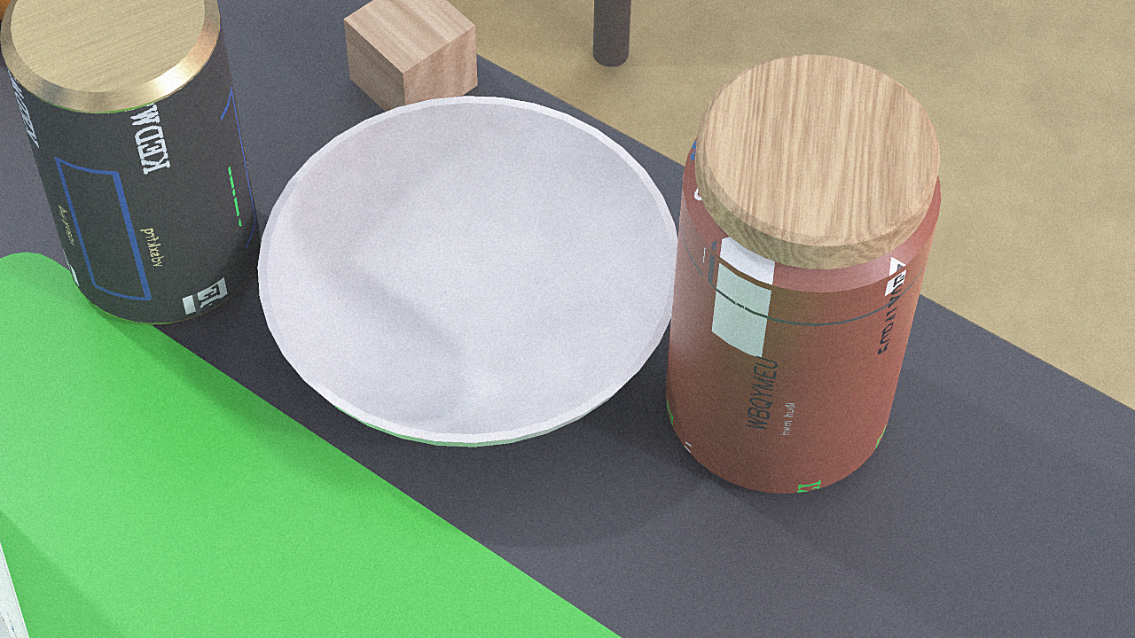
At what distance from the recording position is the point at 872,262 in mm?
622

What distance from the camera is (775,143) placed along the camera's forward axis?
62.5 cm

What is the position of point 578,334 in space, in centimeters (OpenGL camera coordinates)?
(0.4, -0.5, -75.2)

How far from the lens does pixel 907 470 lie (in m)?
0.729

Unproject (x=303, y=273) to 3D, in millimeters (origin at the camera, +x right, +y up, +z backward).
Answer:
(-88, 15, -748)

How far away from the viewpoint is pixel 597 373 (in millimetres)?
733

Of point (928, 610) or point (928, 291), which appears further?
point (928, 291)

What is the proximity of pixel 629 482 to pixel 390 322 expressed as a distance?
0.099 m

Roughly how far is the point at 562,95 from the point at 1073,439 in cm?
101.4

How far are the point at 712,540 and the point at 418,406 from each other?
10.6 cm

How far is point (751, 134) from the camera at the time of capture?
626 mm

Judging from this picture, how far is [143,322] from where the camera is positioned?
2.465ft

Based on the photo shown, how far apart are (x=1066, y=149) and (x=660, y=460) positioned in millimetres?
1033

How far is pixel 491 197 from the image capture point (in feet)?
2.552

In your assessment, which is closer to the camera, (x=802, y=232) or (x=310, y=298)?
(x=802, y=232)

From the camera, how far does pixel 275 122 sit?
80.6cm
